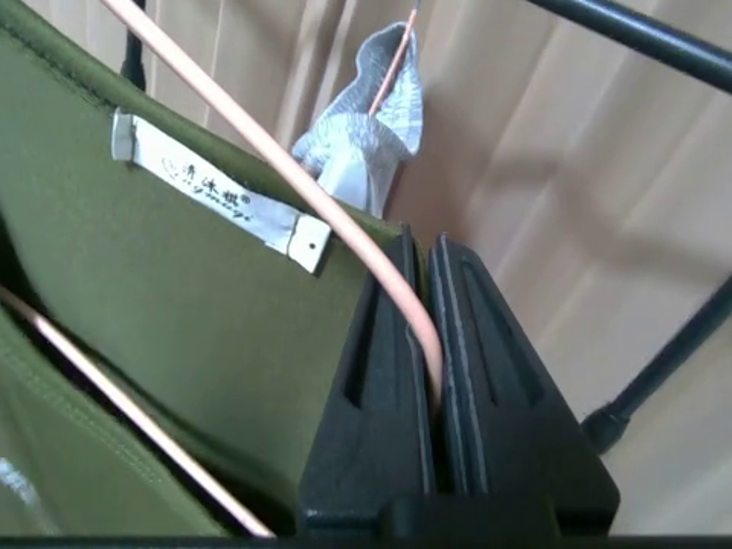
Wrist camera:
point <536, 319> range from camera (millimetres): 712
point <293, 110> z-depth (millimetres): 787
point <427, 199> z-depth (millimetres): 737
